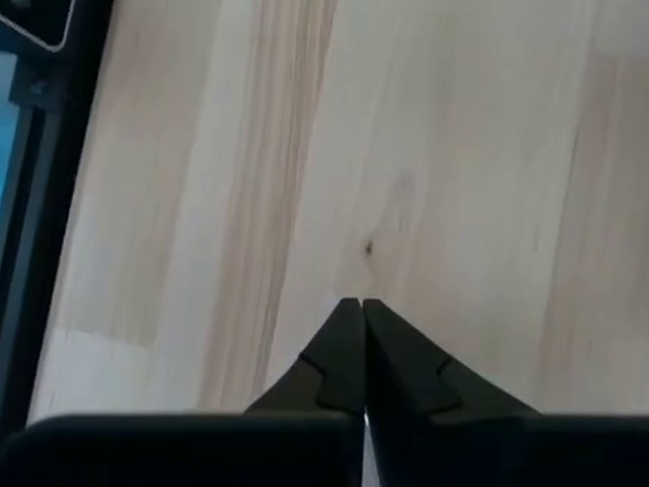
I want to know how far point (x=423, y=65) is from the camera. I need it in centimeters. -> 17.0 cm
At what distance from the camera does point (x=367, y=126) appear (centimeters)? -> 17.1 cm
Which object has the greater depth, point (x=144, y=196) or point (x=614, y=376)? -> point (x=144, y=196)
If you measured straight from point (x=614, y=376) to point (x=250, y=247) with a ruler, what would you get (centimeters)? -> 13.6 cm
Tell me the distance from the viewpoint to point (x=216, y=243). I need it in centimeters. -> 17.7 cm
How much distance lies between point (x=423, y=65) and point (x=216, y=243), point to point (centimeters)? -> 10.3 cm
